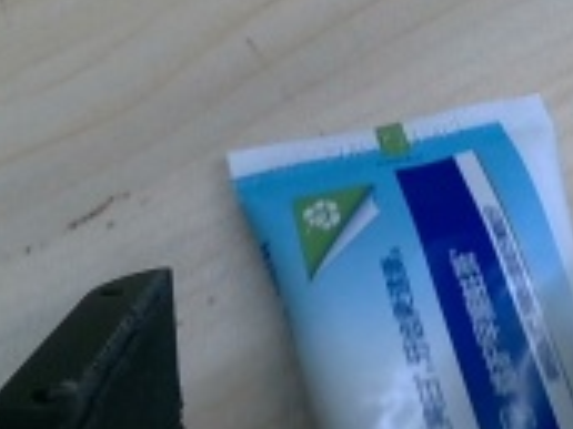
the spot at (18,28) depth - 153mm
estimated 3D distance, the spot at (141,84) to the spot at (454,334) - 81mm
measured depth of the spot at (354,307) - 110mm
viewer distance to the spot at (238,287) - 132mm
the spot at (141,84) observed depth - 148mm
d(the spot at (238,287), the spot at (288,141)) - 30mm
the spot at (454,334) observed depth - 104mm
